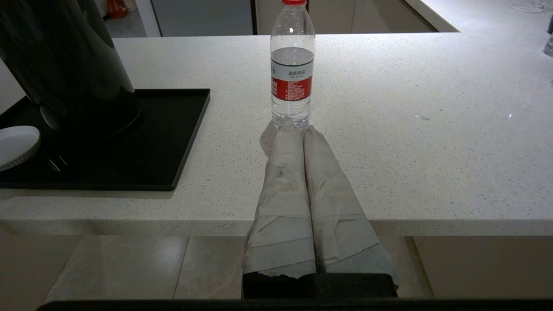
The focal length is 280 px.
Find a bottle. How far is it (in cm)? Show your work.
Pixel: (292, 35)
Edge pixels: (271, 63), (313, 63)
Apparent size = 313 − 271 = 42 px
Real size ≈ 6.0 cm
Depth = focal length × real size / apparent size = 280 × 6.0 / 42 = 40.0 cm
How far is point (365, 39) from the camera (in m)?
0.731
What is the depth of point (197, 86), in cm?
57.6
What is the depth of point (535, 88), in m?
0.553
